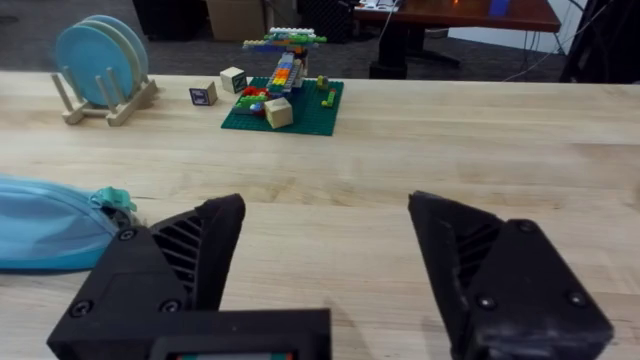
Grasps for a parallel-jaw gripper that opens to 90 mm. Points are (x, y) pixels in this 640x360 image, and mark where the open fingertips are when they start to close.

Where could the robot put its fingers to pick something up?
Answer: [[185, 100], [223, 94]]

